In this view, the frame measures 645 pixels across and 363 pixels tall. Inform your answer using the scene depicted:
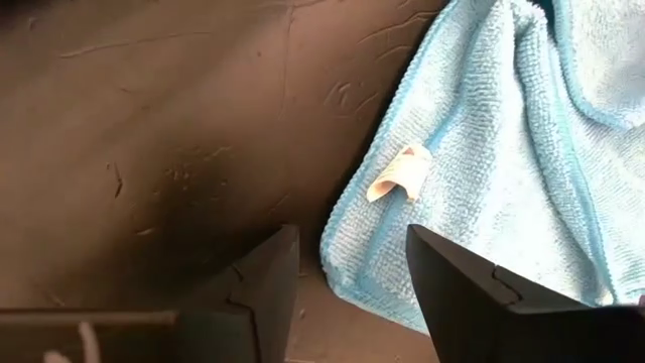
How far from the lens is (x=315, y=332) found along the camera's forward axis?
0.122 metres

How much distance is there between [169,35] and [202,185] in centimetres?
4.6

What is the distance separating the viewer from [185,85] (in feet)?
0.331

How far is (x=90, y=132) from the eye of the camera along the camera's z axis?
0.301 ft

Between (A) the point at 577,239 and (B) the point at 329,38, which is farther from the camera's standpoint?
(A) the point at 577,239

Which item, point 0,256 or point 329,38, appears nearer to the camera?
point 0,256

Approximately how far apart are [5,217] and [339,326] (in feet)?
0.356

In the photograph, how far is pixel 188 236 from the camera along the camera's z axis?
10.3 cm

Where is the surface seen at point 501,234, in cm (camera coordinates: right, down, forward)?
(7.7, 2.2, 14.2)

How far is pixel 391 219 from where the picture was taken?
11.7 centimetres

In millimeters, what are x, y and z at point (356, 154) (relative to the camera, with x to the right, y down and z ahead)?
(12, -11, 124)

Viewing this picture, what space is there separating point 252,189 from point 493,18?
0.356ft

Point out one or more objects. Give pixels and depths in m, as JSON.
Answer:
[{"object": "small beige label", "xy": [400, 173], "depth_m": 0.113}]

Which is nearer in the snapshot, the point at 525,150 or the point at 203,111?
the point at 203,111

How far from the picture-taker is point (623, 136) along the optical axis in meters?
0.167

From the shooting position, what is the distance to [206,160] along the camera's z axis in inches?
4.08

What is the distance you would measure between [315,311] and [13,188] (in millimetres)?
98

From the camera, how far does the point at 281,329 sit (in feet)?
0.264
